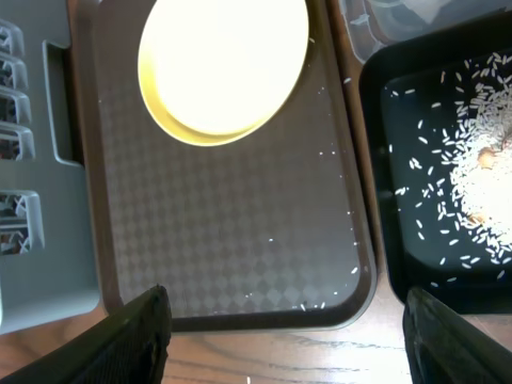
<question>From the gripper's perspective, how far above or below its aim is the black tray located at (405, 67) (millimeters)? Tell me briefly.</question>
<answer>47 millimeters up.</answer>
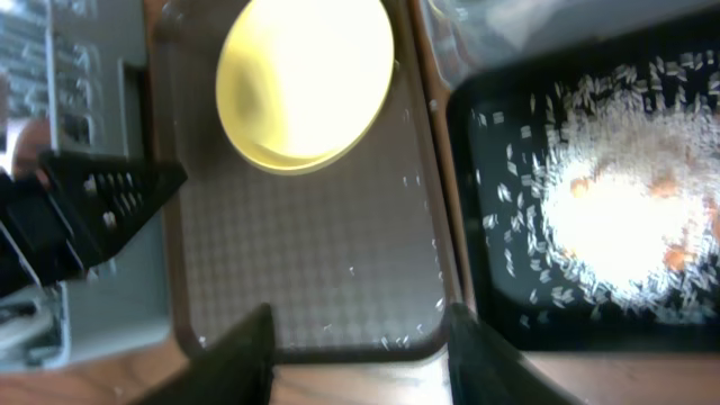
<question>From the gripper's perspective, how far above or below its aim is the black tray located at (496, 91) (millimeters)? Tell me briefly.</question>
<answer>34 millimeters up.</answer>
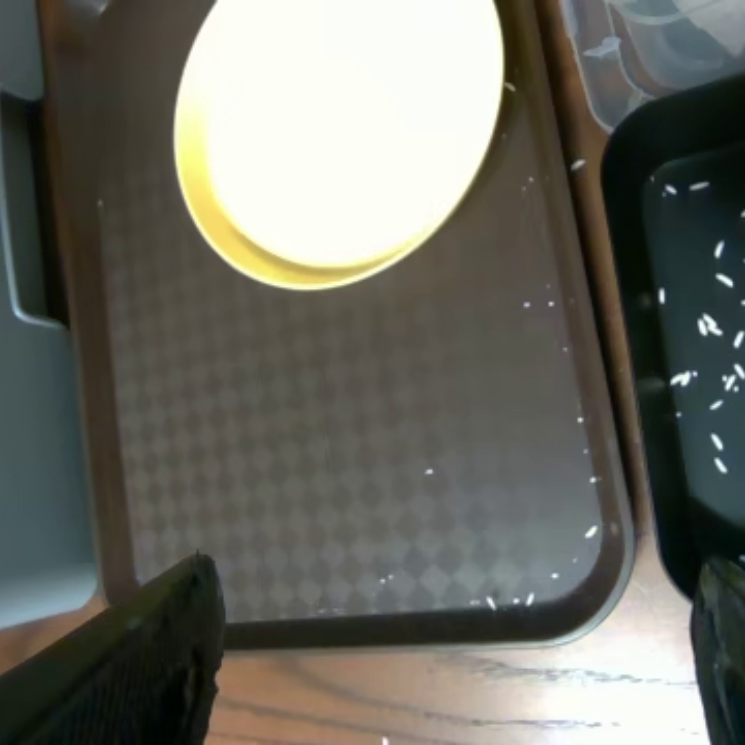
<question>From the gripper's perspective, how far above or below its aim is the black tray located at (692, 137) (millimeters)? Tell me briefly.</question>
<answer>45 millimeters up.</answer>
